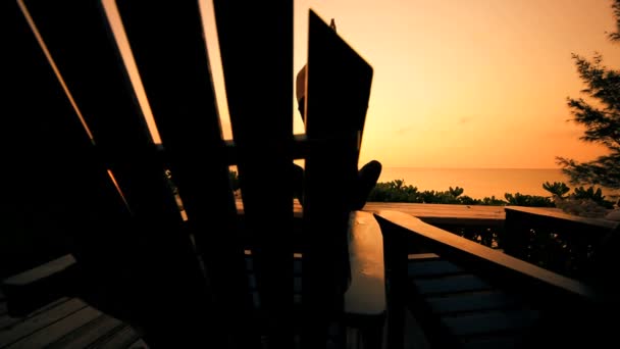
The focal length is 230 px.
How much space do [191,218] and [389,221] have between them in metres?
0.95

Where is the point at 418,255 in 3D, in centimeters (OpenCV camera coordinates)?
(93, 70, 194)

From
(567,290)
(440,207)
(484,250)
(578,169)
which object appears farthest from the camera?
(578,169)

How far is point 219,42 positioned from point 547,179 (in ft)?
262

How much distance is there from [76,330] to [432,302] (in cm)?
233

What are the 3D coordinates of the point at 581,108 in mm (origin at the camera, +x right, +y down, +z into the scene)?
(11215, -2714, 9336)

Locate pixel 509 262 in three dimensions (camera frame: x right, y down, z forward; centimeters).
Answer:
(63, 28, 72)

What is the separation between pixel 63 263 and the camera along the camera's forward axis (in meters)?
0.65

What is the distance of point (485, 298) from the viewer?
1251 millimetres

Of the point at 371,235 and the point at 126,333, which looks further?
the point at 126,333

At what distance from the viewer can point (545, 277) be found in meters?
0.64

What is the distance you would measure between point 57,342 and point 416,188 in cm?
474

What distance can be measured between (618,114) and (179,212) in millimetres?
15050

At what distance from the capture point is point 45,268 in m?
0.63

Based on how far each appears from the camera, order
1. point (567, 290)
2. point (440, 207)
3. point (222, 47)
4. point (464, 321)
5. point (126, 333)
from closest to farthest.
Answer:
point (222, 47) < point (567, 290) < point (464, 321) < point (126, 333) < point (440, 207)

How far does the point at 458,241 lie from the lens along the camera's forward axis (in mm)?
894

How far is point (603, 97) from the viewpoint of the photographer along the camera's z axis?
9.02 meters

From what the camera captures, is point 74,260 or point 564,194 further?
point 564,194

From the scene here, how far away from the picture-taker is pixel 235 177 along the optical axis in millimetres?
4293

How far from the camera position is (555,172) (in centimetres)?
7225

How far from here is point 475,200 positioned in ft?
13.5

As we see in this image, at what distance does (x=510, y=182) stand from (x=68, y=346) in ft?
227

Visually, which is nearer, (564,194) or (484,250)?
(484,250)
